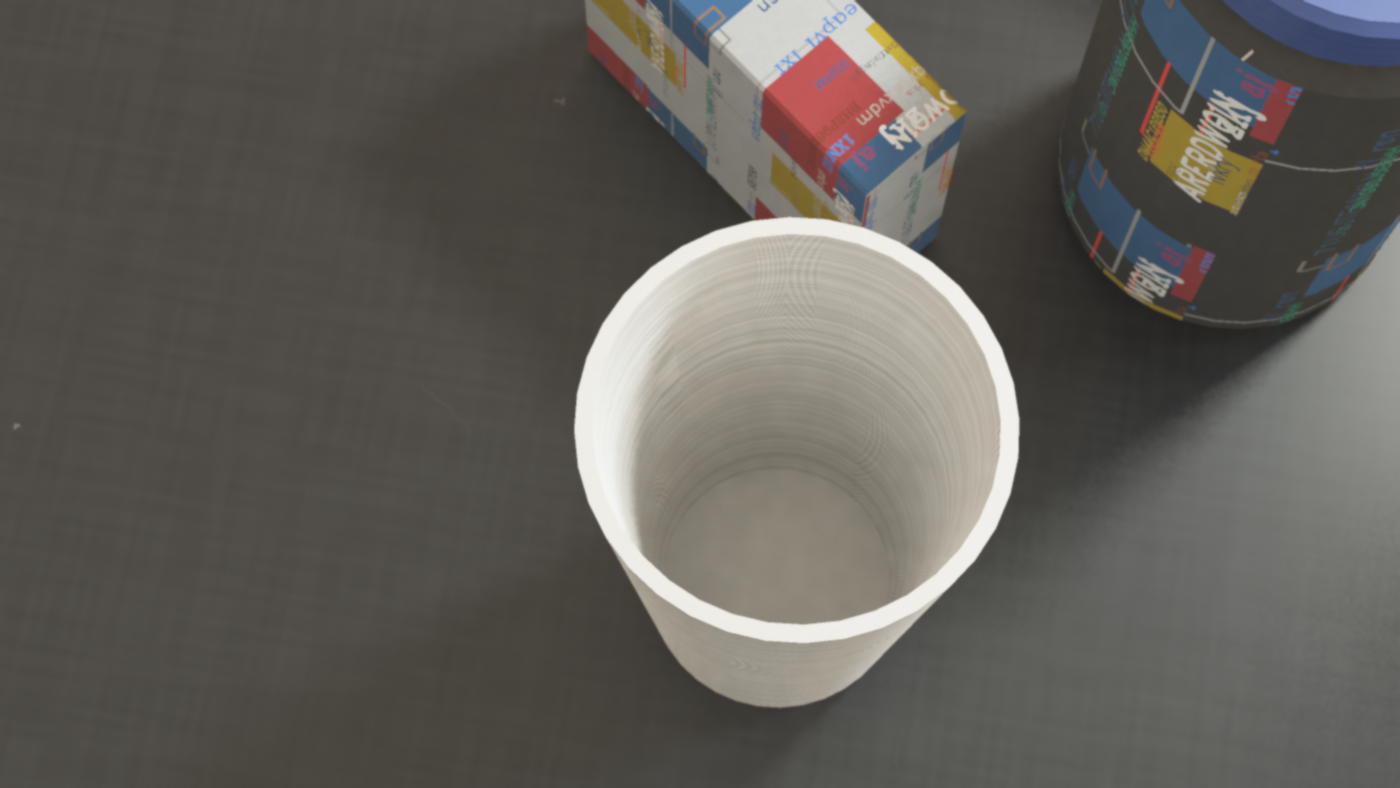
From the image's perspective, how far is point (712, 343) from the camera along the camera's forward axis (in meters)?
0.514

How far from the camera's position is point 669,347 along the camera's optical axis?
503mm

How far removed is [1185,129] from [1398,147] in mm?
39

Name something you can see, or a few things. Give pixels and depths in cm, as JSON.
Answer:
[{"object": "cup", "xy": [794, 450], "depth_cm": 57.1}]

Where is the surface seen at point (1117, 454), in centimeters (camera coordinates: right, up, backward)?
(8.9, -1.3, -58.7)

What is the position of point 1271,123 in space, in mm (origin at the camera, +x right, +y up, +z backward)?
(102, 48, -490)

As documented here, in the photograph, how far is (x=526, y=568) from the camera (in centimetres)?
57.9

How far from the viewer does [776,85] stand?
536mm

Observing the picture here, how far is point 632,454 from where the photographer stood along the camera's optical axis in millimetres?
516

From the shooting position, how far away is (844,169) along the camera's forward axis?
531mm

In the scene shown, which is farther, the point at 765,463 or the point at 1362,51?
the point at 765,463

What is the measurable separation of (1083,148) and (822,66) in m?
0.064

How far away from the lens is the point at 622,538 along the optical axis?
46.4 cm

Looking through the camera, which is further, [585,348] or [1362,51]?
[585,348]

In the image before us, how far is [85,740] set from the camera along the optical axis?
56.7 centimetres

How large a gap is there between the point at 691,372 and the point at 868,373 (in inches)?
1.33

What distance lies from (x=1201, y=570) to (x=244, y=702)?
202mm
